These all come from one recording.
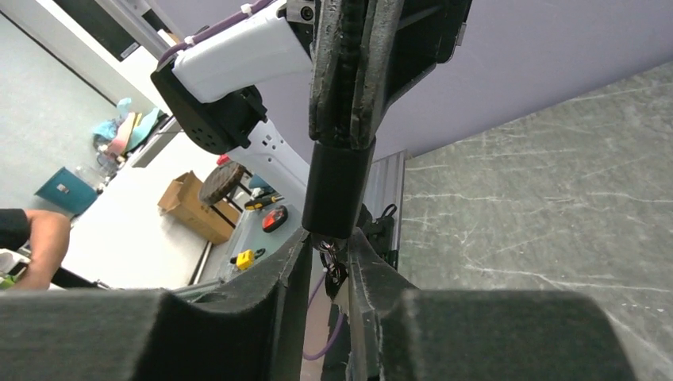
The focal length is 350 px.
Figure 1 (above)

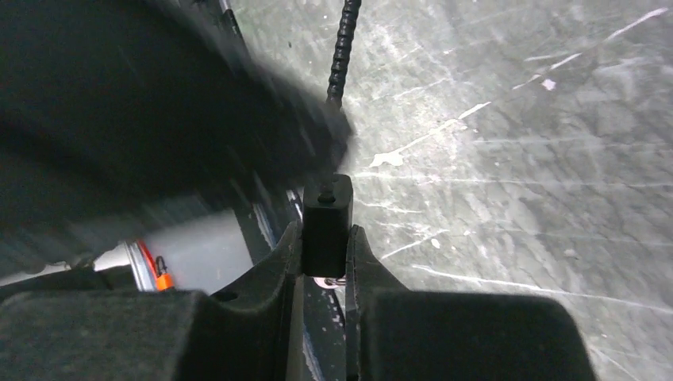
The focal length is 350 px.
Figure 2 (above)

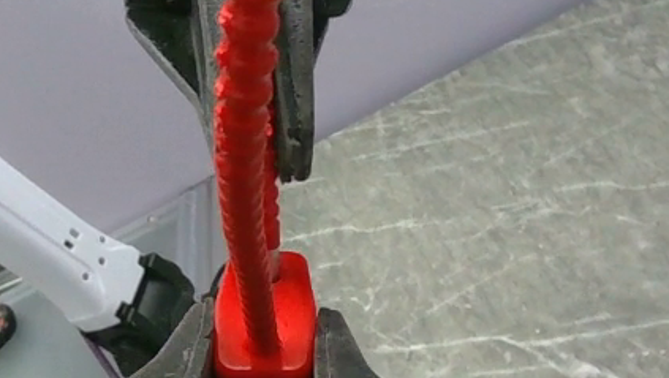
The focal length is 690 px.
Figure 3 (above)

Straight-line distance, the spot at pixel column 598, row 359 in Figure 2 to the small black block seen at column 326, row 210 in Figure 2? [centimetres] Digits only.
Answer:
23.0
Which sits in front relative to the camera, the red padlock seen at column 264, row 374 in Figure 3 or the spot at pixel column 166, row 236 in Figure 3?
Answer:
red padlock seen at column 264, row 374 in Figure 3
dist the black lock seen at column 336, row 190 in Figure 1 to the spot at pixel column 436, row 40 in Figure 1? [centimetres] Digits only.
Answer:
8.0
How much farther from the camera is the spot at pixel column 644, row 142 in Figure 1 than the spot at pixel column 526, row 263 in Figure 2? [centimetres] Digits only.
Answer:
24.6
